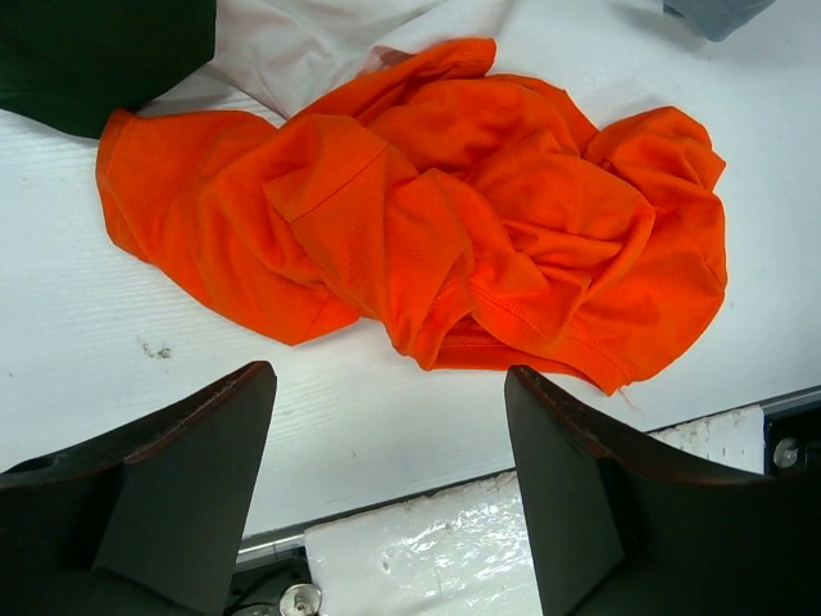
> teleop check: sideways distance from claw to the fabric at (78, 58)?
left: 14.6 centimetres
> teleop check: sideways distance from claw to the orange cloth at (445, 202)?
right: 2.6 centimetres
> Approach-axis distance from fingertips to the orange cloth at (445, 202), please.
~13.1 centimetres
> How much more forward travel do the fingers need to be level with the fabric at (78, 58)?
~15.4 centimetres
